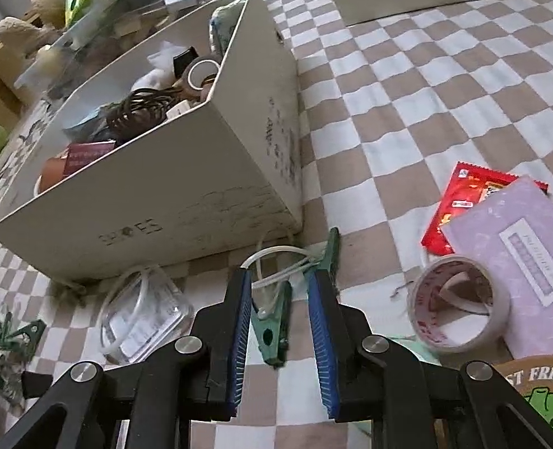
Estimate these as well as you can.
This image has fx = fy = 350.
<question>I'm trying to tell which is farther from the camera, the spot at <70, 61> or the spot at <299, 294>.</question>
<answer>The more distant is the spot at <70, 61>.</answer>
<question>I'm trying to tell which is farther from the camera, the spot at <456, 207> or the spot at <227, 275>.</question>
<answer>The more distant is the spot at <227, 275>.</answer>
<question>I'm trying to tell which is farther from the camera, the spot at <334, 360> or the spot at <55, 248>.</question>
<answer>The more distant is the spot at <55, 248>.</answer>
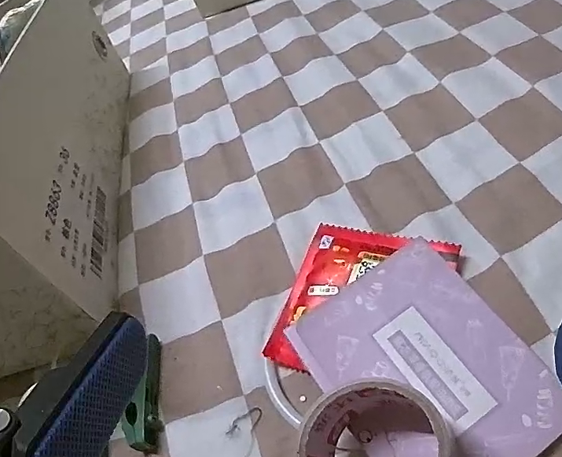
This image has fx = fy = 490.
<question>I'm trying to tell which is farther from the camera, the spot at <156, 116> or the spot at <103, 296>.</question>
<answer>The more distant is the spot at <156, 116>.</answer>
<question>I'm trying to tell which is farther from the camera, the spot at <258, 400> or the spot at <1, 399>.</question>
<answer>The more distant is the spot at <1, 399>.</answer>
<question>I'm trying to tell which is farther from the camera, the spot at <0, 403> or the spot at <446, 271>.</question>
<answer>The more distant is the spot at <0, 403>.</answer>
